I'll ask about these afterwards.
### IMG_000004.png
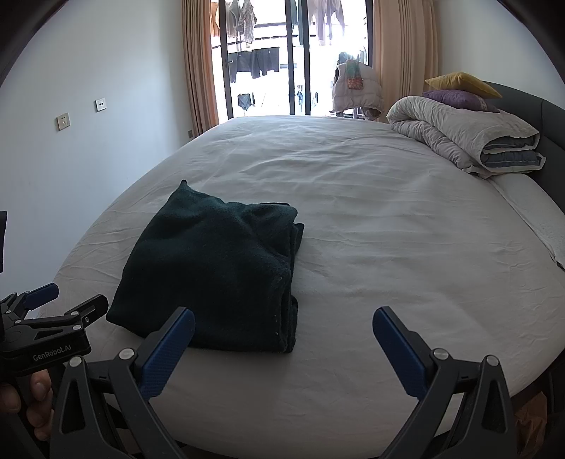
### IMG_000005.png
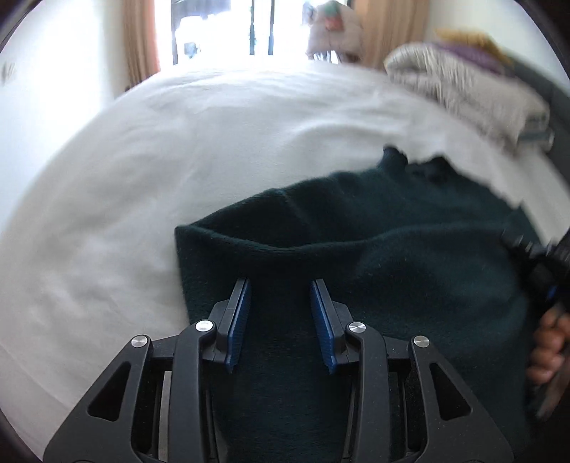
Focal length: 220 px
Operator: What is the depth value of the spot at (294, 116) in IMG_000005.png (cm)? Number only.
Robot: 26.9
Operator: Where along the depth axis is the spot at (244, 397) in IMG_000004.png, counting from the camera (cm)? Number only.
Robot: 16.2
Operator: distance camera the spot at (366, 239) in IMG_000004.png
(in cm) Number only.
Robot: 32.7
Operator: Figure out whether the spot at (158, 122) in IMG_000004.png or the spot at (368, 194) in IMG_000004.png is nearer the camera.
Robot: spot at (368, 194) in IMG_000004.png
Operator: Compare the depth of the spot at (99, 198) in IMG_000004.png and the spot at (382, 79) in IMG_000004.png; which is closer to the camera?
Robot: spot at (99, 198) in IMG_000004.png
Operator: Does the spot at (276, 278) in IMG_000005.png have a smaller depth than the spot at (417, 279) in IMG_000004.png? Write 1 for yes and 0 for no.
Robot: 1
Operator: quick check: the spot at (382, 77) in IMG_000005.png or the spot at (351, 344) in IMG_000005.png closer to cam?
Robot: spot at (351, 344) in IMG_000005.png
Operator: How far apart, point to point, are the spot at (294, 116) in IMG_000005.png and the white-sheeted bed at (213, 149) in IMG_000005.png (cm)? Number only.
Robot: 13.0
